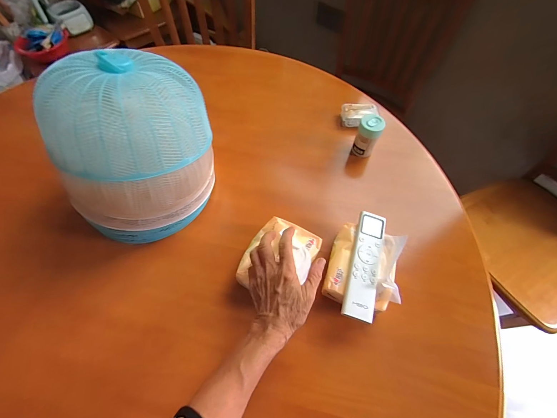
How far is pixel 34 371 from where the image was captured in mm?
391

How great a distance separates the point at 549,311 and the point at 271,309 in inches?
32.52

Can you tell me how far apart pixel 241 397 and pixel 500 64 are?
1529 millimetres

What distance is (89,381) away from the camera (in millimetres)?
383

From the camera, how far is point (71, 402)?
1.219 feet

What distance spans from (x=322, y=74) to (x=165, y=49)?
0.445 meters

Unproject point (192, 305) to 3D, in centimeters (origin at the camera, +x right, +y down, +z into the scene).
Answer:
(-14.0, 15.6, 43.7)

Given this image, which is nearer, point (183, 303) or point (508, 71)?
point (183, 303)

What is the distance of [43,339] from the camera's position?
0.413m

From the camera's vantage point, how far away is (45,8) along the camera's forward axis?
1314 millimetres

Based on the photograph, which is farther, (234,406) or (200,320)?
(200,320)

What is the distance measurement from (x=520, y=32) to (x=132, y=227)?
1580 millimetres

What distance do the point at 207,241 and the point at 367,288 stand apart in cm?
29.3

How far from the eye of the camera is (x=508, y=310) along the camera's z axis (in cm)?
80.1

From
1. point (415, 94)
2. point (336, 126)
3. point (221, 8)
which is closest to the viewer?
point (336, 126)

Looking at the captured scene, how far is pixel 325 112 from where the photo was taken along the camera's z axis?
67.9cm

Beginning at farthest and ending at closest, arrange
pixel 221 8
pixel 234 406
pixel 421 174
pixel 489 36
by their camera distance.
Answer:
pixel 489 36, pixel 221 8, pixel 421 174, pixel 234 406

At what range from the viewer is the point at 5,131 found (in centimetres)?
64.3

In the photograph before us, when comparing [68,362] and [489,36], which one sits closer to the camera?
[68,362]

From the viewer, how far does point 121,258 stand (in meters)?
0.480

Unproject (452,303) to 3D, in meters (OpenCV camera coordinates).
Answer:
(0.289, 0.157, 0.446)

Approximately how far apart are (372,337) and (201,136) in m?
0.406

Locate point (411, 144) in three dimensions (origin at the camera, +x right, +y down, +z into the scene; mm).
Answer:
(291, -141, 591)
